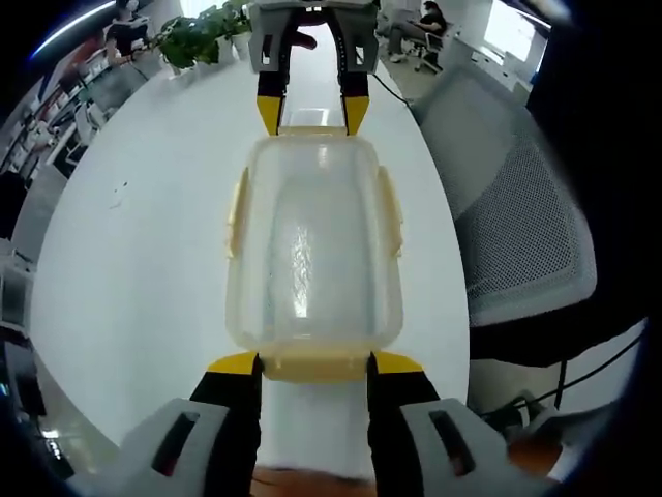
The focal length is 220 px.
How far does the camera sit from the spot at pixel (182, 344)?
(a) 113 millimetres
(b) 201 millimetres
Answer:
(b) 201 millimetres
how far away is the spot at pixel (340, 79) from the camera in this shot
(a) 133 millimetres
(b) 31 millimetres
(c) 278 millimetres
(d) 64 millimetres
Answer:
(a) 133 millimetres
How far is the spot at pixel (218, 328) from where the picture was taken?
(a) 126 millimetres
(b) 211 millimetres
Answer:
(b) 211 millimetres
